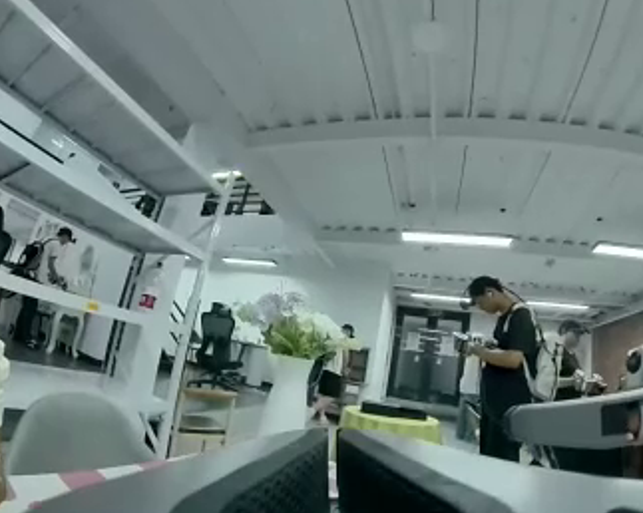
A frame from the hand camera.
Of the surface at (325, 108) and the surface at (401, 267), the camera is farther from the surface at (401, 267).
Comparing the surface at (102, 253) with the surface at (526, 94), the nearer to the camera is the surface at (526, 94).
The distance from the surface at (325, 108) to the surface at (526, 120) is 1.56 metres.
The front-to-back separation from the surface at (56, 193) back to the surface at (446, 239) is 1.98 metres.
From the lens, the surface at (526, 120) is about 1.92 metres away.
